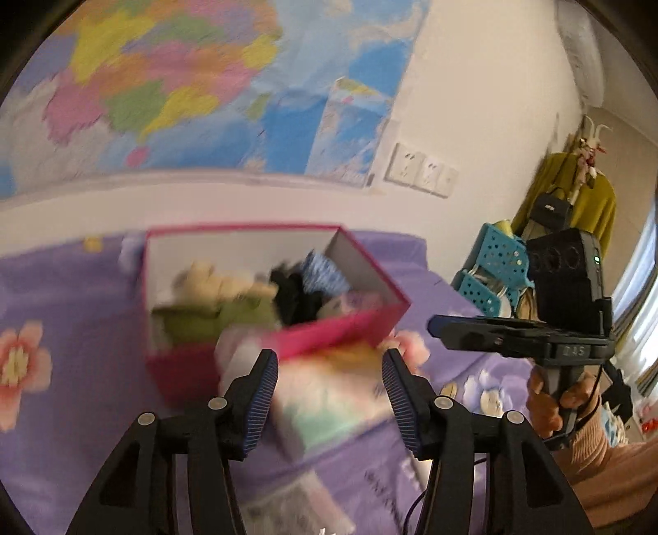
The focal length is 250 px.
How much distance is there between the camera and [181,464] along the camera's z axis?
15.5 cm

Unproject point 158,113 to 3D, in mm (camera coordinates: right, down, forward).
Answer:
(-226, -230, 213)

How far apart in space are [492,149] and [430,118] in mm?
323

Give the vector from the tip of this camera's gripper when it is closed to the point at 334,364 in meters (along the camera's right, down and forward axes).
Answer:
(0.005, 0.038, 0.110)

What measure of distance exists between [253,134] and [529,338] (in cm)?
39.4

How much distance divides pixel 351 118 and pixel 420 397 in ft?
1.403

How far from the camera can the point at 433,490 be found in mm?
42

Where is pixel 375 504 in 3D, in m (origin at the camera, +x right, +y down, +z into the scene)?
(0.044, 0.208, 0.175)

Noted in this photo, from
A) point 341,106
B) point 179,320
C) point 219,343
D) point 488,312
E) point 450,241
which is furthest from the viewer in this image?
point 488,312

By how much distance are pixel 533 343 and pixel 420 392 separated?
0.100 meters

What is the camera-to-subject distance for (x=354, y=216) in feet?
1.656

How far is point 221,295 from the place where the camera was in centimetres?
27.3

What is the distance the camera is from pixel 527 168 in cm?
73.8

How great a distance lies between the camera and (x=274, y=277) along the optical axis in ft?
1.104

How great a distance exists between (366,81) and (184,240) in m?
0.376

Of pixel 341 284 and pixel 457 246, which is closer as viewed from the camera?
pixel 341 284

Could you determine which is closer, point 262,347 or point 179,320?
point 262,347

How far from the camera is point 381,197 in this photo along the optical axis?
50.4 cm

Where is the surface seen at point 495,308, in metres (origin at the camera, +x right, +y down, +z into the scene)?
(0.627, 0.071, 0.806)

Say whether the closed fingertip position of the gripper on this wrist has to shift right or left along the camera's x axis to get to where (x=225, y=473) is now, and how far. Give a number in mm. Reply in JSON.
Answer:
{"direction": "left", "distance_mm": 26}

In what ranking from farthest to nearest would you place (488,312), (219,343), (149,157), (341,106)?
(488,312), (341,106), (149,157), (219,343)

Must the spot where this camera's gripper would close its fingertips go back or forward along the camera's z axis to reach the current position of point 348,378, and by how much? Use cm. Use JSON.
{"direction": "forward", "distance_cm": 9.8}

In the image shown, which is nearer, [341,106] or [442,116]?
[341,106]

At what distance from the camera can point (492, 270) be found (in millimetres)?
820

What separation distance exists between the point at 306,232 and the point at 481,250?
30.98 inches

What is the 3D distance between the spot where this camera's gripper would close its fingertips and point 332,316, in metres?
0.153

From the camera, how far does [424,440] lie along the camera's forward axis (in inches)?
2.51
